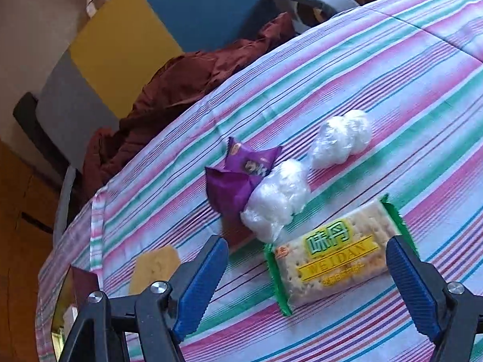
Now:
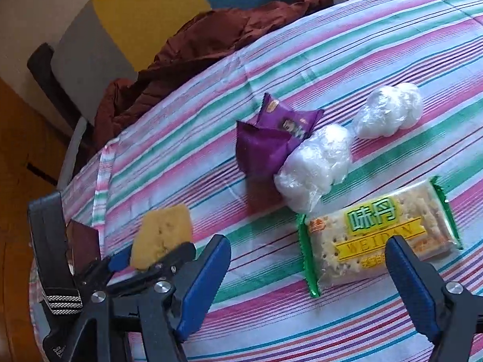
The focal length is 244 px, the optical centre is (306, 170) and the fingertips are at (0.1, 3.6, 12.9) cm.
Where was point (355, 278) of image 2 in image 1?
[320, 296]
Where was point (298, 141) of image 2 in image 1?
[260, 179]
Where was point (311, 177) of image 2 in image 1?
[270, 211]
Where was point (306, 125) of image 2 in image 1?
[266, 163]
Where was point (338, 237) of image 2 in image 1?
[300, 261]
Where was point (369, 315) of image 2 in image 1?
[339, 328]
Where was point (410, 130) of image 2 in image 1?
[362, 153]
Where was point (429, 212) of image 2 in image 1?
[381, 229]
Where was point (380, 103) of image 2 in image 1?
[327, 135]
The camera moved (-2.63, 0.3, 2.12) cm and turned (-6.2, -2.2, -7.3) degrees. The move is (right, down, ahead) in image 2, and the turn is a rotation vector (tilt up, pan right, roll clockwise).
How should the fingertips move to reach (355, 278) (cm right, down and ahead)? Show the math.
Same point in image 1: (320, 296)
Lens distortion: too large to triangulate
Depth by eye: about 14.7 cm
Right of the camera: about 3.2 cm
Down from the camera: about 7.1 cm
From the fingertips = (right, down, depth) - fingertips = (3.2, 7.1, 14.7) - (0.1, 3.6, 12.9) = (3.1, 3.5, 1.8) cm
Would the fingertips close on that exact spot? no
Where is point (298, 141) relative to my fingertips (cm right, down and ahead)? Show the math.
Same point in image 1: (260, 179)
Lens distortion: small
Corrected for the turn = (260, 179) rotated by (6.2, 2.2, 7.3) degrees = (270, 147)
Parallax in x = 270 - 298 = -28 px
Pixels from centre = 270 - 306 = -36 px
Depth = (focal length * move right - pixels from centre * move ahead) / parallax = (244 * (-2.63) - (-36) * 2.12) / (-28) = (-641.72 - (-76.32)) / (-28) = -565.4 / (-28) = 20.2 cm
Right of the camera = (x - centre x) * depth / focal length = (298 - 306) * 20.2 / 244 = -0.7 cm
Down from the camera = (y - centre y) * depth / focal length = (141 - 170) * 20.2 / 244 = -2.4 cm
From the fingertips = (right, down, depth) - fingertips = (-0.7, -2.4, 20.2) - (0.1, 3.6, 12.9) = (-0.8, -6.0, 7.3) cm
Would the fingertips close on that exact spot? no
